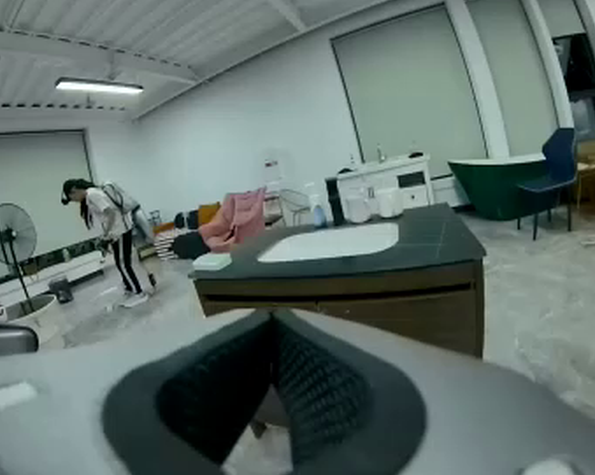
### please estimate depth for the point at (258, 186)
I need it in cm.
Approx. 379.3 centimeters

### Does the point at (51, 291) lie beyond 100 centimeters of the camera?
Yes

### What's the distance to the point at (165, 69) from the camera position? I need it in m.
Approx. 2.885 meters

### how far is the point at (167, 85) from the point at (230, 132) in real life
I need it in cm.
Approx. 150.6 centimeters

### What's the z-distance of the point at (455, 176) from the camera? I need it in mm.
Approx. 2642 millimeters

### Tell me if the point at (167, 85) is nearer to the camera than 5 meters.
Yes

